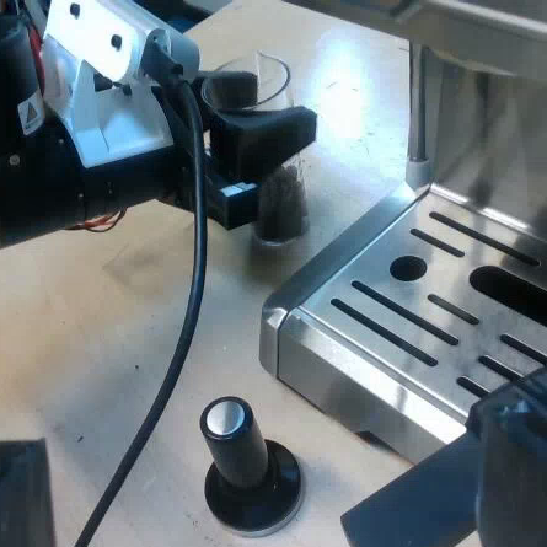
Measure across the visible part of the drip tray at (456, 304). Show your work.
Physical span ≈ 14.1 cm
Edge pixels: (318, 405), (541, 241)
Span in pixels = sqrt((541 - 318)^2 + (405 - 241)^2) = 277 px
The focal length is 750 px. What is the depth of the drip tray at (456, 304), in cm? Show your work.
Depth = focal length * physical span / span in pixels = 750 * 14.1 / 277 = 38.2 cm
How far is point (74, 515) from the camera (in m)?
0.400
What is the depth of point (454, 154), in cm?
39.4
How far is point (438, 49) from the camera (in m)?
0.207
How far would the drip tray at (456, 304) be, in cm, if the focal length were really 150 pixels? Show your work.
Depth = focal length * physical span / span in pixels = 150 * 14.1 / 277 = 7.6 cm
